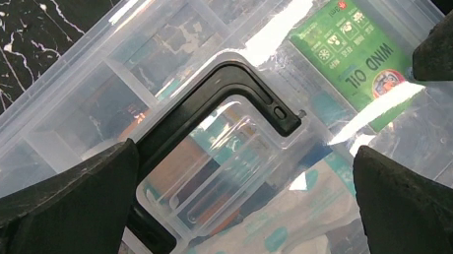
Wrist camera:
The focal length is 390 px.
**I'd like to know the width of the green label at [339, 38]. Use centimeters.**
3.1 centimeters, roughly.

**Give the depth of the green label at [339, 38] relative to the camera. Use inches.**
The depth is 6.3 inches.

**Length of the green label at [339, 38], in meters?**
0.044 meters end to end.

